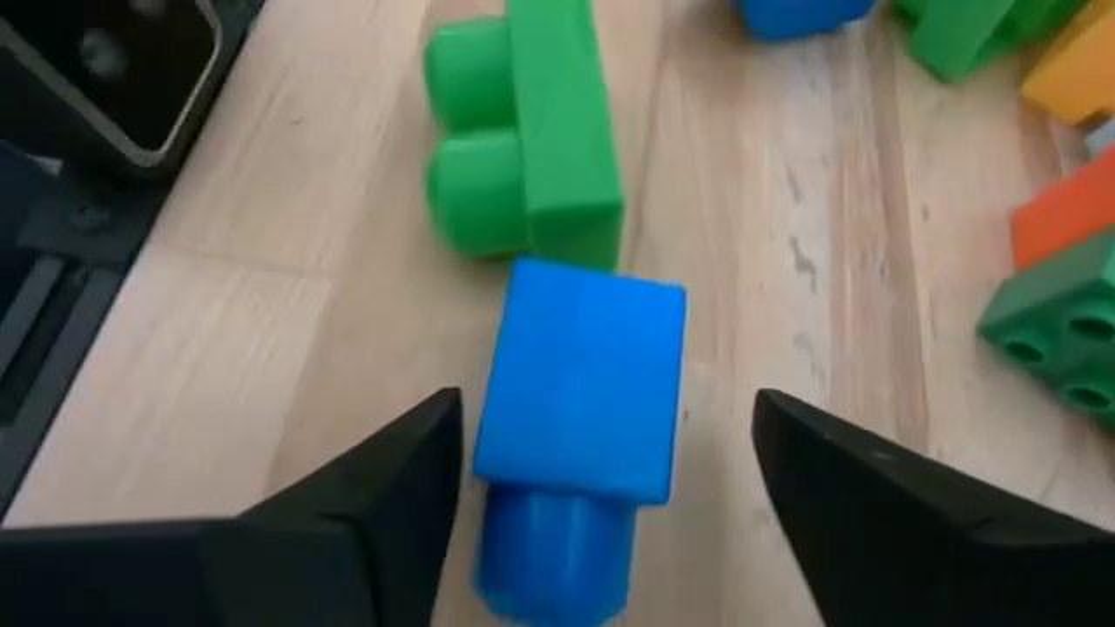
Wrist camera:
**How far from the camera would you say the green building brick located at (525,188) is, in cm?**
10.4cm.

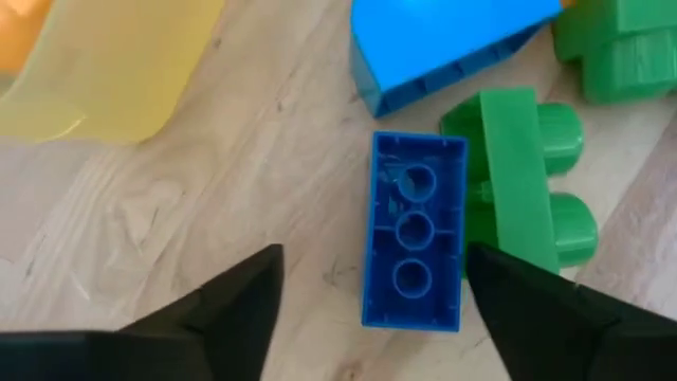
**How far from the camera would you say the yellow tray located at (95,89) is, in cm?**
9.0cm.

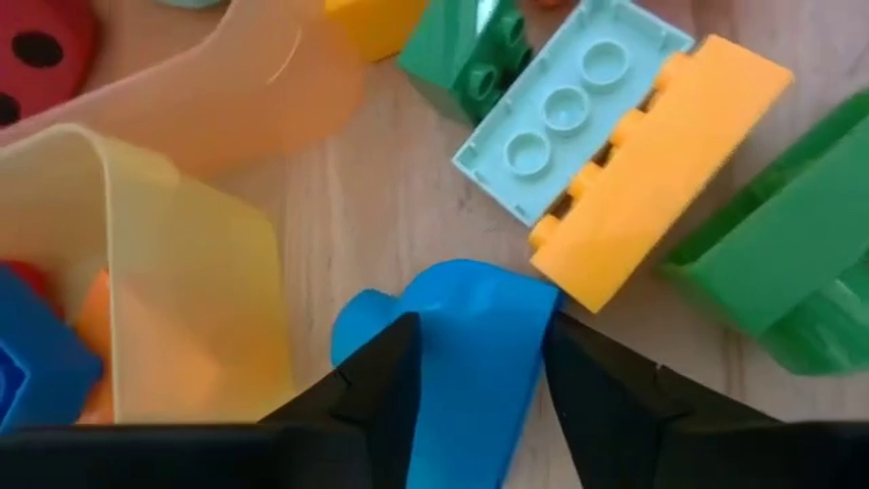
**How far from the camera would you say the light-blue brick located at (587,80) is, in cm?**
11.5cm.

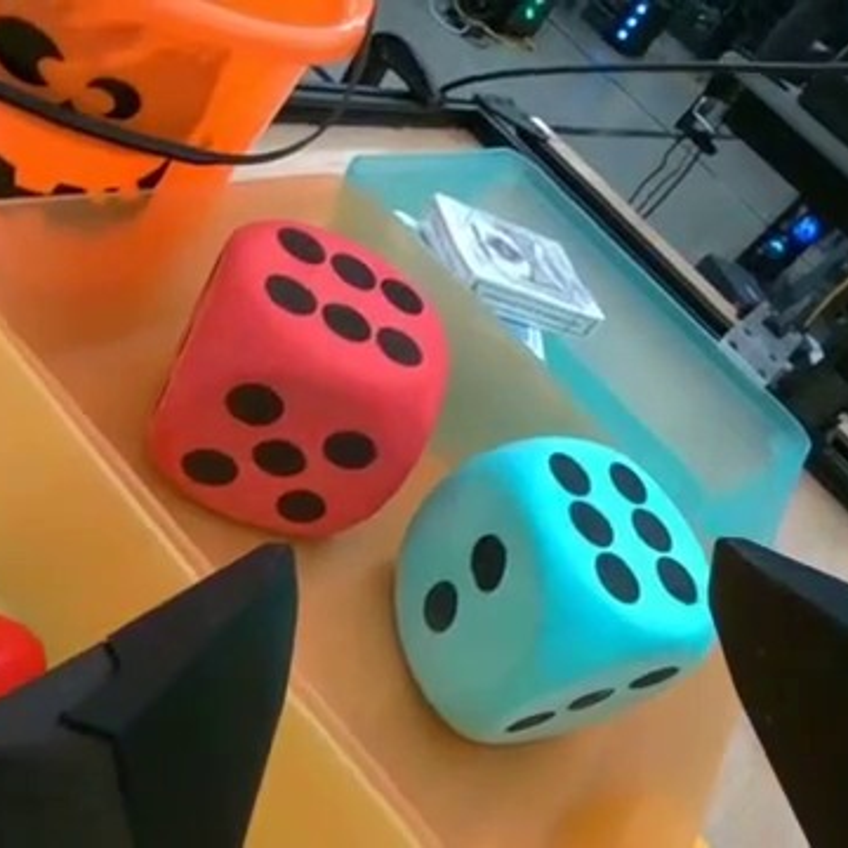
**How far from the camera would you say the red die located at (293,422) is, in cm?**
22.9cm.

